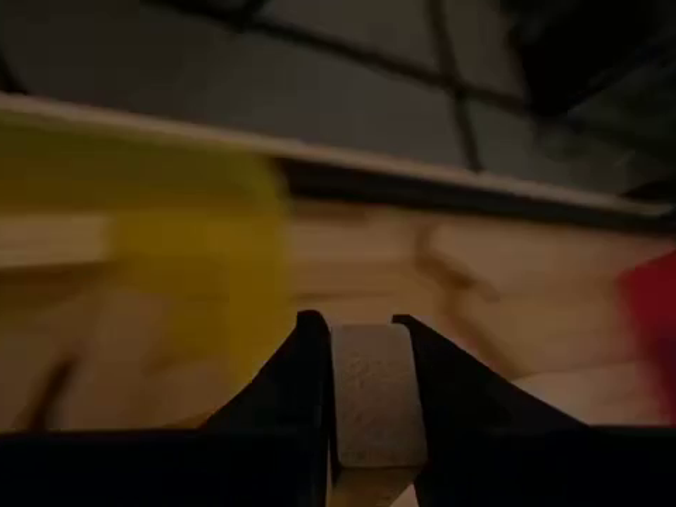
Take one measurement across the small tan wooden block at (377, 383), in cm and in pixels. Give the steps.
Physical span ≈ 2.5 cm
Edges: (375, 325), (382, 466)
Span in the image = √((382 - 375)² + (466 - 325)²) = 141 px
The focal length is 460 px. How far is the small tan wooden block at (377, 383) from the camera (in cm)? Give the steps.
Depth = focal length · physical span / span in the image = 460 · 2.5 / 141 = 8.2 cm
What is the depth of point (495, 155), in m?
1.949
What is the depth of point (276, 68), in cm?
148.4
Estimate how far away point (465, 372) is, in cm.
7.4
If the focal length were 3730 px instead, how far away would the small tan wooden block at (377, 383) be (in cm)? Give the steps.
Depth = focal length · physical span / span in the image = 3730 · 2.5 / 141 = 66.1 cm
